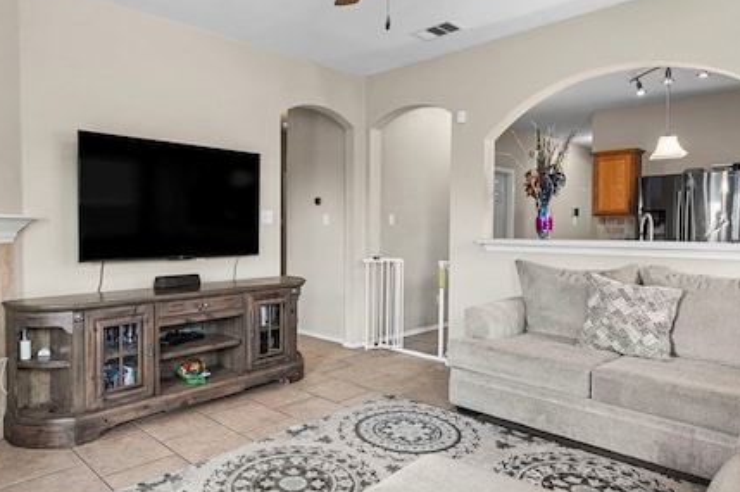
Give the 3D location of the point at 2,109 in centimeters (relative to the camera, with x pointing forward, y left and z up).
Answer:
(262, 208, 77)

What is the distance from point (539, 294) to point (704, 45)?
1.79 m

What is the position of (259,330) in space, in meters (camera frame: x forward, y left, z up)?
(3.67, 0.81, -0.61)

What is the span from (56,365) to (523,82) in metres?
3.70

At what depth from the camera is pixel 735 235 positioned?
5163mm

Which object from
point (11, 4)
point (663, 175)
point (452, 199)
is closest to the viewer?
point (11, 4)

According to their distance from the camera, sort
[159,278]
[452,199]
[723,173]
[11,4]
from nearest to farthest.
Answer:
[11,4] < [159,278] < [452,199] < [723,173]

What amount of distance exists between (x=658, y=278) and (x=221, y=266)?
293 centimetres

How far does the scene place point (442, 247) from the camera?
616 centimetres

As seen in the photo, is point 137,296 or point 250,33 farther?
point 250,33

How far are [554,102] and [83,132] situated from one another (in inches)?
200

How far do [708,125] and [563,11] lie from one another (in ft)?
10.9

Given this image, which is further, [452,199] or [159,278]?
[452,199]

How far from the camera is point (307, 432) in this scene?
299 cm

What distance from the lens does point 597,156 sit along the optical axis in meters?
6.71

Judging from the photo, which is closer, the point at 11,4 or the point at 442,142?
the point at 11,4

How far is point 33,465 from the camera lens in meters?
2.44

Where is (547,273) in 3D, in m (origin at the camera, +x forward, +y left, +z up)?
(3.66, -1.18, -0.18)

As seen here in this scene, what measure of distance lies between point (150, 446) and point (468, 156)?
314 centimetres

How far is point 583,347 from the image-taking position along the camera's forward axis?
326 centimetres

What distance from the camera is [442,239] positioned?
6151 millimetres

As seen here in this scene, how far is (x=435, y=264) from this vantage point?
6080 mm

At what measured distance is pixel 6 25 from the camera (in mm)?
2613
